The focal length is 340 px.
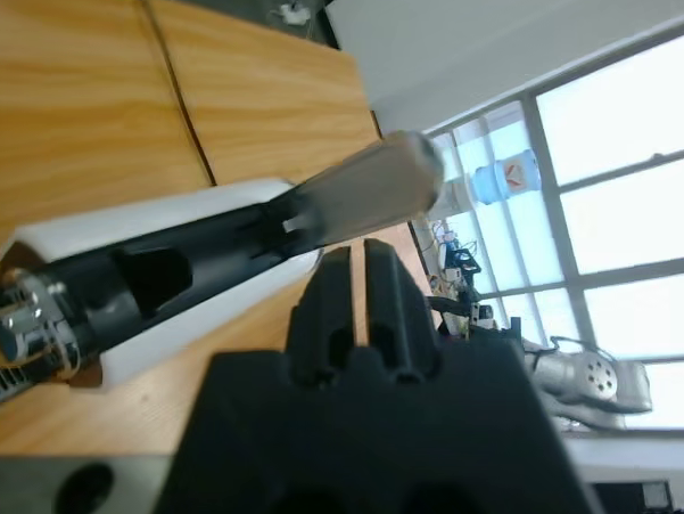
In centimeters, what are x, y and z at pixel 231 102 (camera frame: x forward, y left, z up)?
(55.8, 17.5, 24.5)

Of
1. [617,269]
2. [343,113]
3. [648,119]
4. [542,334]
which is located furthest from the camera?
[542,334]

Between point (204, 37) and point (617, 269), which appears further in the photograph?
point (617, 269)

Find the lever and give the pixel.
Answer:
[365,193]

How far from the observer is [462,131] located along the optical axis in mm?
2339

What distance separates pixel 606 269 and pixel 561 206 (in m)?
0.50

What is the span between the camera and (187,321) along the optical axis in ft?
0.67

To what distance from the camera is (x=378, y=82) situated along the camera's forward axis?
2.29 meters

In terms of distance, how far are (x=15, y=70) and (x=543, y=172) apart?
8.088ft

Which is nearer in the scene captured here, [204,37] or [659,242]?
[204,37]

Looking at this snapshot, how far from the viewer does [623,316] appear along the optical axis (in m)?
2.15

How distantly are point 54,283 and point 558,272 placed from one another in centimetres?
264.3

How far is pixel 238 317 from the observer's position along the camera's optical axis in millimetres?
483

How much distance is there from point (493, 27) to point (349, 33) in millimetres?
899

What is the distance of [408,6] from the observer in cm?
209.2

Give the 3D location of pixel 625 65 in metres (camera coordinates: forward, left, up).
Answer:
(1.832, -1.545, 1.044)

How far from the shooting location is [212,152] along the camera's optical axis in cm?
50.9

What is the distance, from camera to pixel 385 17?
2.17 m
